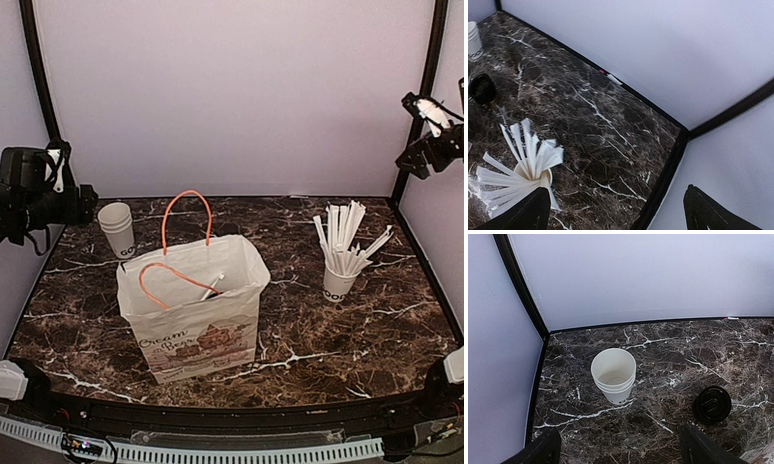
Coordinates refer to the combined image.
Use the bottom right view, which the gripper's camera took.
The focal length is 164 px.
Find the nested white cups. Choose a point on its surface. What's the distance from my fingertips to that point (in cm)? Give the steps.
Where the fingertips would meet: at (621, 436), depth ≈ 9.2 cm
Nested white cups: at (613, 374), depth ≈ 35.4 cm
Ahead = object depth - fingertip depth = 35.4 - 9.2 = 26.2 cm
Right of the fingertips ≈ -0.9 cm
Down from the fingertips ≈ 0.1 cm
Distance = √(ahead² + right² + down²) = √(26.2² + (-0.9)² + 0.1²) = 26.2 cm
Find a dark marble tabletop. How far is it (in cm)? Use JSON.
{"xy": [669, 354], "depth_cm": 49.6}
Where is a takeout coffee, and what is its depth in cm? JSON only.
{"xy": [712, 402], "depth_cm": 33.8}
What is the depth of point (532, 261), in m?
0.404
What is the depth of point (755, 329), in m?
0.534
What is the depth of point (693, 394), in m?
0.407
